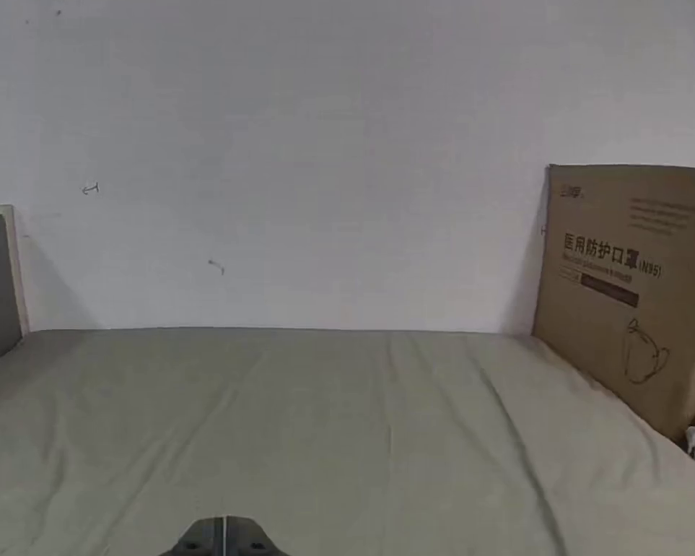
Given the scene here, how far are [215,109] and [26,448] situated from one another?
0.85 m

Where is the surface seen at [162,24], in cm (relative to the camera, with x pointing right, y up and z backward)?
(-41.0, 67.2, -86.3)

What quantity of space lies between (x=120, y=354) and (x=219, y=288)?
31.0 centimetres

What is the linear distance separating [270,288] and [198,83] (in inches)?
21.75

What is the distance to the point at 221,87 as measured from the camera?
0.92 metres

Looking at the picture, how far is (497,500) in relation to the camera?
44.4 centimetres

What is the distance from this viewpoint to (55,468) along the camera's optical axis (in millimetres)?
381

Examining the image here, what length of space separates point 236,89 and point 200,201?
29.7 cm

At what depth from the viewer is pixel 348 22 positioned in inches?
37.15

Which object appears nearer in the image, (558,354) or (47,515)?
(47,515)

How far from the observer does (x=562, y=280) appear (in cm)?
106.6

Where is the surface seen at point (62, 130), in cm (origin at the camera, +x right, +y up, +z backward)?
(-70.3, 42.8, -85.8)

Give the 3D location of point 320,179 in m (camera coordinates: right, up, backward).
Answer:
(-0.058, 0.243, -1.007)

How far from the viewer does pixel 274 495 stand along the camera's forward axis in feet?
1.36

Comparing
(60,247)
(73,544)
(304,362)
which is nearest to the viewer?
(73,544)

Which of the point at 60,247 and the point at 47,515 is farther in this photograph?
the point at 60,247

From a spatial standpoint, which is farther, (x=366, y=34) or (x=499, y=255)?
(x=499, y=255)

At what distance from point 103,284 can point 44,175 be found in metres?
0.35

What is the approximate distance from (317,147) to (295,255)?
0.899 feet

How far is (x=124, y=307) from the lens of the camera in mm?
971

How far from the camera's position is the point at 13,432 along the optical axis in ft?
1.43

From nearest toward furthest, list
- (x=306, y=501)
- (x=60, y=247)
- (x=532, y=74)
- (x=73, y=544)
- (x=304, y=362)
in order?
(x=73, y=544) → (x=306, y=501) → (x=304, y=362) → (x=60, y=247) → (x=532, y=74)

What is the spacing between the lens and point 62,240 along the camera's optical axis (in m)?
0.91
